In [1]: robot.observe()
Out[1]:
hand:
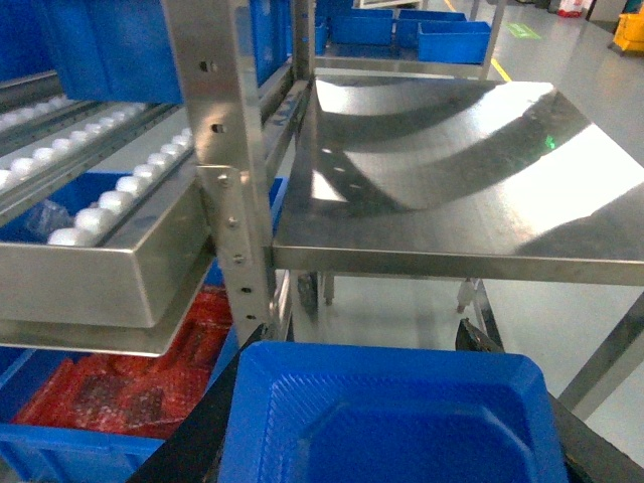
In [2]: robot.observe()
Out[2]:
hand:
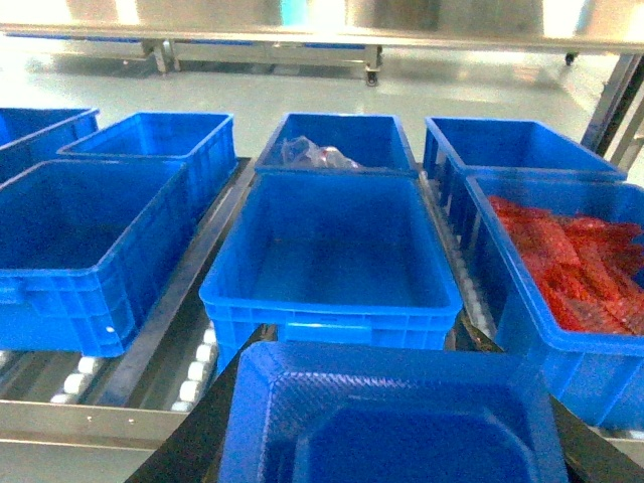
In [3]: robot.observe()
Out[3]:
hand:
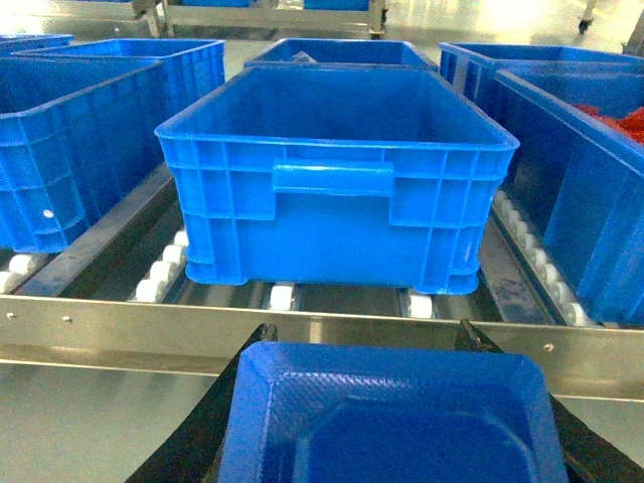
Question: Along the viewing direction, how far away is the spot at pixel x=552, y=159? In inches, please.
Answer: 19.5 inches.

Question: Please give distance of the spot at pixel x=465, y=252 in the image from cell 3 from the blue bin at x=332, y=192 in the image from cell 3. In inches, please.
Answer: 5.8 inches.

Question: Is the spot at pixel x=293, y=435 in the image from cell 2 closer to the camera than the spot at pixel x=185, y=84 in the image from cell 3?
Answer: Yes.

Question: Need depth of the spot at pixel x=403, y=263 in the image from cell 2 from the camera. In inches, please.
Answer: 33.3 inches.

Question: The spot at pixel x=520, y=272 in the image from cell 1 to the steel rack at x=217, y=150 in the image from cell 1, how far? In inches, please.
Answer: 14.2 inches.

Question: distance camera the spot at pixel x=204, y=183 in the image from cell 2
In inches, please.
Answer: 40.8 inches.

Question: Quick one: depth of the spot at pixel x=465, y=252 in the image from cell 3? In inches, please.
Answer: 15.6 inches.

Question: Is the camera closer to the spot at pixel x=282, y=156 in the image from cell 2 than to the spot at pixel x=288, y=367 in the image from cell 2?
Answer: No.

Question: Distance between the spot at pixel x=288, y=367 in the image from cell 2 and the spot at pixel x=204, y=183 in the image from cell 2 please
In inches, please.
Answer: 40.8 inches.

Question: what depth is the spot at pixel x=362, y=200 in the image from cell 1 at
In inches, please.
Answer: 21.7 inches.

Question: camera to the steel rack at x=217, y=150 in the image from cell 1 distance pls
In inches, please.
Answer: 13.7 inches.

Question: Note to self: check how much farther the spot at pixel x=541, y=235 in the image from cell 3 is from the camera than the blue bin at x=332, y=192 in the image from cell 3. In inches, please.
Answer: 7.3 inches.

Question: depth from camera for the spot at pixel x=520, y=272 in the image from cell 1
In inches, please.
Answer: 18.7 inches.

